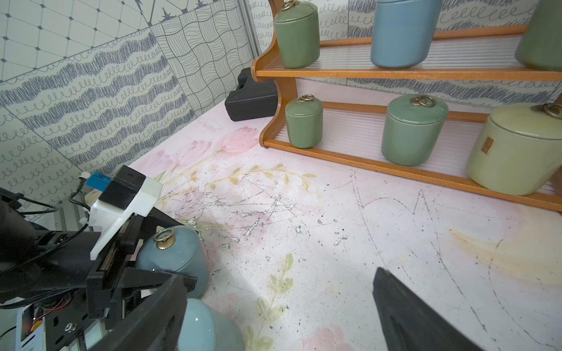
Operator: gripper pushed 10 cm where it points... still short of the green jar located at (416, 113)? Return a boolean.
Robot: True
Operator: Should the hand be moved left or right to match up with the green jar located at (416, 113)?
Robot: Right
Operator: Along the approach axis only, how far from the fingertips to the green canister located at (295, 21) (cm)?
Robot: 31.5 cm
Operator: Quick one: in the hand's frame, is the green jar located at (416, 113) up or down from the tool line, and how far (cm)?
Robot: 3.0 cm up
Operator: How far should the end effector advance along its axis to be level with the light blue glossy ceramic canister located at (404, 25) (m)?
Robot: 0.229 m
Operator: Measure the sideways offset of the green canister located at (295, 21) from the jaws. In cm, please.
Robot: 2.4 cm right
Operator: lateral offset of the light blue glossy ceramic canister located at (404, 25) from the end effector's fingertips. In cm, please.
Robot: 15.3 cm right
